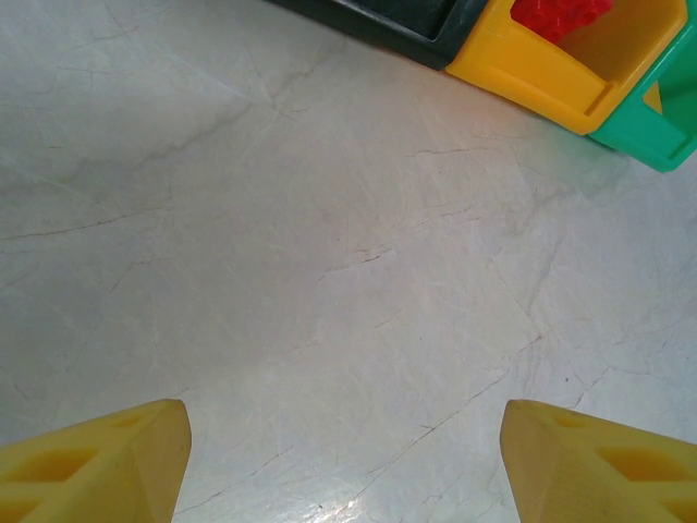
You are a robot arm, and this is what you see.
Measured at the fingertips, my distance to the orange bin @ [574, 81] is 21.3cm.
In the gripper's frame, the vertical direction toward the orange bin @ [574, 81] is up.
